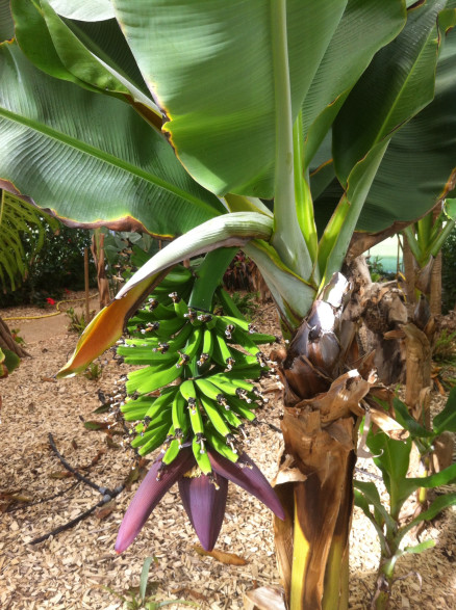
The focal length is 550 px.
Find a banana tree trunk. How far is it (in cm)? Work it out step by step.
Pixel: (319, 456)
Edges: (312, 609), (340, 275)
Apparent size = √((340 − 312)² + (609 − 275)²) = 335 px
Physical size ≈ 90.4 cm
Distance from the camera = focal length × physical size / apparent size = 550 × 90.4 / 335 = 148.4 cm
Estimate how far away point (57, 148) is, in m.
1.536
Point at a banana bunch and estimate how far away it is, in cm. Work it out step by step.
Pixel: (191, 374)
Edges: (178, 268), (203, 472)
Apparent size = √((203 − 178)² + (472 − 268)²) = 206 px
Physical size ≈ 48.8 cm
Distance from the camera = focal length × physical size / apparent size = 550 × 48.8 / 206 = 130.3 cm
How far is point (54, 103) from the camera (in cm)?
156.1
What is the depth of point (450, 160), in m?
1.690
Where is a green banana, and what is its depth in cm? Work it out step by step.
Pixel: (146, 355)
Edges: (118, 353), (177, 356)
Apparent size = √((177 − 118)² + (356 − 353)²) = 59 px
Physical size ≈ 13.9 cm
Distance from the camera = focal length × physical size / apparent size = 550 × 13.9 / 59 = 129.6 cm
